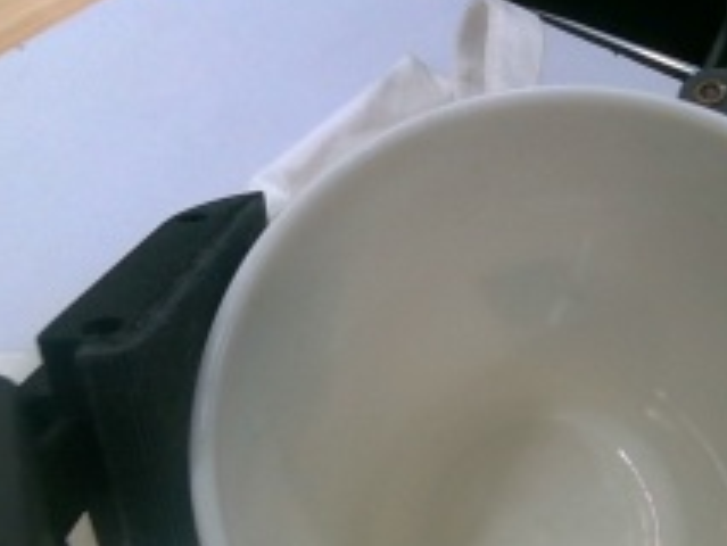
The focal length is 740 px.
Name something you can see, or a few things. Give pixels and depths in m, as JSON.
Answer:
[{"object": "empty cup", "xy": [578, 465], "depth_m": 0.115}]

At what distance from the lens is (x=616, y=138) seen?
0.093m

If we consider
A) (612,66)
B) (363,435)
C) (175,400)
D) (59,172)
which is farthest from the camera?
(612,66)

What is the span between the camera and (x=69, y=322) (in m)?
0.082

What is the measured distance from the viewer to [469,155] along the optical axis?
0.312ft

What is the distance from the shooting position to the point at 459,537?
114 millimetres

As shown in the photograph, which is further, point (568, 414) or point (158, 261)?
point (568, 414)

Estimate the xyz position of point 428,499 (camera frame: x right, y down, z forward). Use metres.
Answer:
(0.010, 0.035, 0.114)

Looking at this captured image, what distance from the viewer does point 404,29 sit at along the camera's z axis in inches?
16.65

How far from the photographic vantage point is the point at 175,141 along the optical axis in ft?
1.202

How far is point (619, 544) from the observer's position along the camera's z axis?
0.347 feet

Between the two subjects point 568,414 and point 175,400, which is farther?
point 568,414

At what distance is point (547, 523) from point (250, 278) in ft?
0.205

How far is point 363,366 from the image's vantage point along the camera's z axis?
0.102 m

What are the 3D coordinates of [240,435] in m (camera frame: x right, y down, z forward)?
(-0.013, 0.018, 0.085)

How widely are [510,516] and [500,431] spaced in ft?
0.045

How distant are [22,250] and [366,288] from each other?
264 millimetres

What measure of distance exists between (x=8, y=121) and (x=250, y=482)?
33.7 cm
